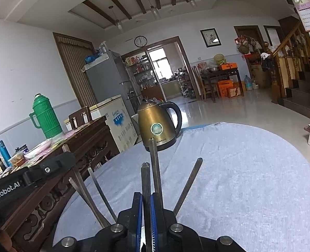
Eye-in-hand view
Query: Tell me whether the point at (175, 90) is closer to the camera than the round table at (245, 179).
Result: No
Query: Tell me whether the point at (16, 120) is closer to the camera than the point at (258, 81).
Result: Yes
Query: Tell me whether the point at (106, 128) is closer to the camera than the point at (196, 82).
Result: Yes
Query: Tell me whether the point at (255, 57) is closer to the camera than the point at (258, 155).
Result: No
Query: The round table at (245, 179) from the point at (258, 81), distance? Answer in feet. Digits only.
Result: 15.4
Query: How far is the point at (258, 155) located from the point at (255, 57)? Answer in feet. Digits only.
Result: 16.0
